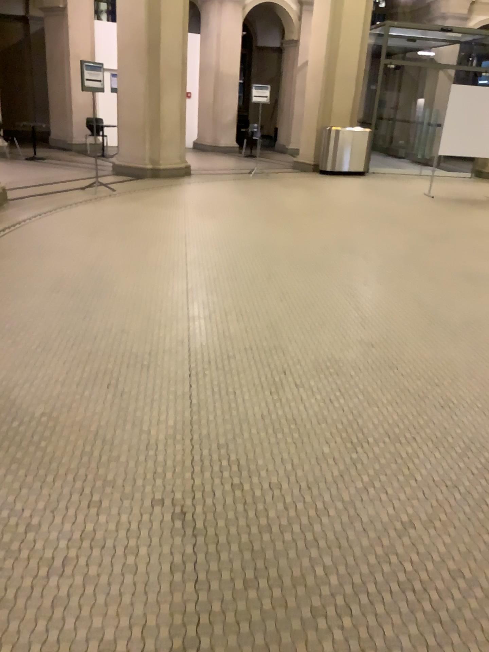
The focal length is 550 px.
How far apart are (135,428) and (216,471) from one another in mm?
493

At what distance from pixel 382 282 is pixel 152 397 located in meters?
2.73

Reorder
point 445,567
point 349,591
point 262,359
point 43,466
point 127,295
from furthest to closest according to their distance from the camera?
point 127,295 > point 262,359 > point 43,466 > point 445,567 > point 349,591

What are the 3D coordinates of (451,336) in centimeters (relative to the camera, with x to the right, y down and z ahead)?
(146, 12, 384)

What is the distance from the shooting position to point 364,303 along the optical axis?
434 centimetres

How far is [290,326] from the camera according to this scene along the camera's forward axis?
384 centimetres

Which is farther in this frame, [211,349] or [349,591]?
[211,349]

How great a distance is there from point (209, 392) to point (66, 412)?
2.40 ft

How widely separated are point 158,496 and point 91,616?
0.55 metres

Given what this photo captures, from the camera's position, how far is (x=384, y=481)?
230cm

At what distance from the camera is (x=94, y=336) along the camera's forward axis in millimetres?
3484

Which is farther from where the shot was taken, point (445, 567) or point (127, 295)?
point (127, 295)

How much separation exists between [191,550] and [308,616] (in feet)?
1.47

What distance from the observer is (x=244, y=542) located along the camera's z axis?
75.9 inches

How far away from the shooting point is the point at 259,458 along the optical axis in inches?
94.3

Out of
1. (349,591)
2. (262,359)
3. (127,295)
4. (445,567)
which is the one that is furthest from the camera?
(127,295)

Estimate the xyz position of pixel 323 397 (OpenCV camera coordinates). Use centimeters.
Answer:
(43, 42, 294)

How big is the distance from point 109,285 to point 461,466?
297 cm

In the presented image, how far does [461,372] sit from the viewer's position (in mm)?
3324

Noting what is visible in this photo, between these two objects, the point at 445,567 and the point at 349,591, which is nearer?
the point at 349,591

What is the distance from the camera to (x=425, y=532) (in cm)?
204

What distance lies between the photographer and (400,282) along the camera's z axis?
16.0ft

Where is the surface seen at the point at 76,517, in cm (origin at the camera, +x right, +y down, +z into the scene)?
(-61, 72, 199)
